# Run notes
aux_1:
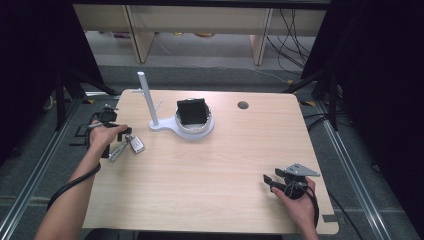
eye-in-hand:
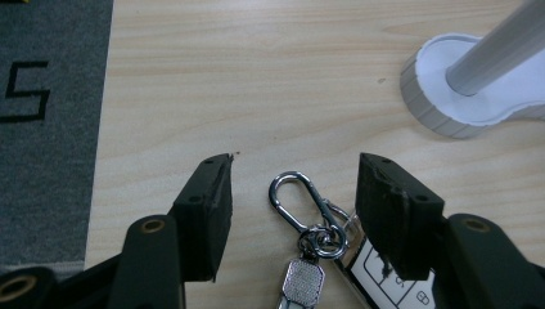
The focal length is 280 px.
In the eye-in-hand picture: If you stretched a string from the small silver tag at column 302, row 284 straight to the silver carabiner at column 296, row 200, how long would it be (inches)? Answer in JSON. {"estimate_in": 1.5}
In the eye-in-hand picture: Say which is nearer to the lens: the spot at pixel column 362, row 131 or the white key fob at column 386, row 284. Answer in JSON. {"estimate": "white key fob at column 386, row 284"}
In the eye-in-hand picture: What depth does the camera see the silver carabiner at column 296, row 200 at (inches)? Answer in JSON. {"estimate_in": 5.5}
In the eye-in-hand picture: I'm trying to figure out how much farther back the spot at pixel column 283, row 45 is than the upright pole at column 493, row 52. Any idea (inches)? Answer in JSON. {"estimate_in": 1.7}
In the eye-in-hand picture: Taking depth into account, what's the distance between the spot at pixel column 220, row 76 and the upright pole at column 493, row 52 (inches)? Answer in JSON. {"estimate_in": 5.3}
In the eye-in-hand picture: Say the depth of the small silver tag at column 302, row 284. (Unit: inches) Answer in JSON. {"estimate_in": 4.8}
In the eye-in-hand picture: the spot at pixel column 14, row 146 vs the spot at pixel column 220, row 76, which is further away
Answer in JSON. {"estimate": "spot at pixel column 14, row 146"}
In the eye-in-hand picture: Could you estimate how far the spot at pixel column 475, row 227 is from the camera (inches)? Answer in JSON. {"estimate_in": 2.5}
